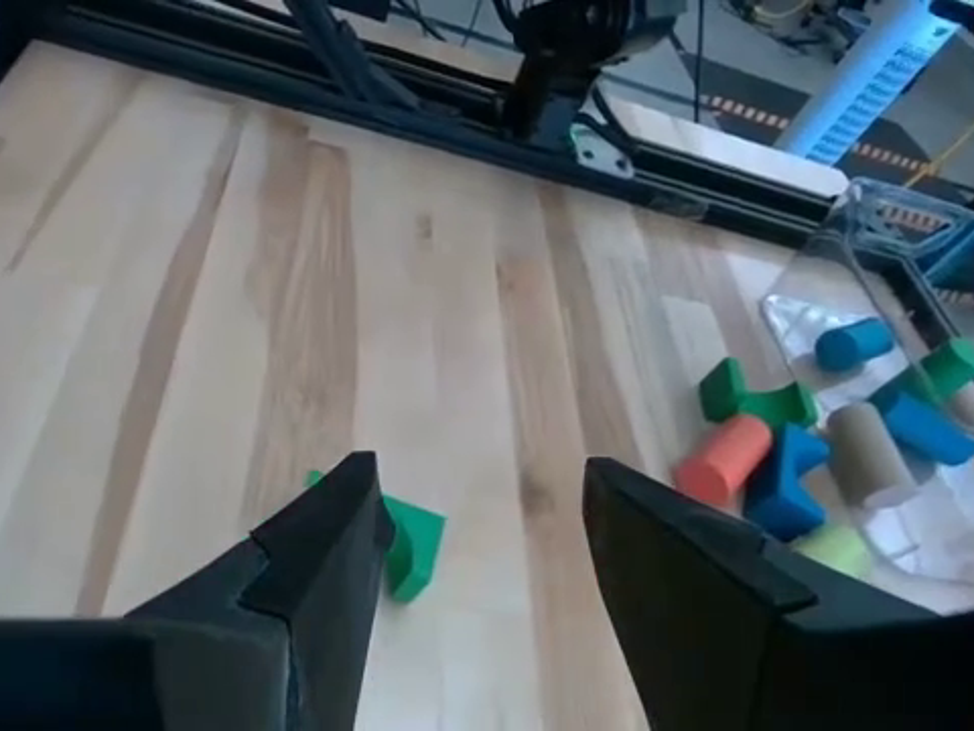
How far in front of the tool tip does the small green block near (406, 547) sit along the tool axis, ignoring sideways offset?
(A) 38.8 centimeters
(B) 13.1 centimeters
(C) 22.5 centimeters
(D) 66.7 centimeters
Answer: (B)
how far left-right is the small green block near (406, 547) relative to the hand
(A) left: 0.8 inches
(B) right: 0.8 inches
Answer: (A)
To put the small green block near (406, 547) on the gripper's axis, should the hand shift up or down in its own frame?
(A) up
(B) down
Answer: (B)
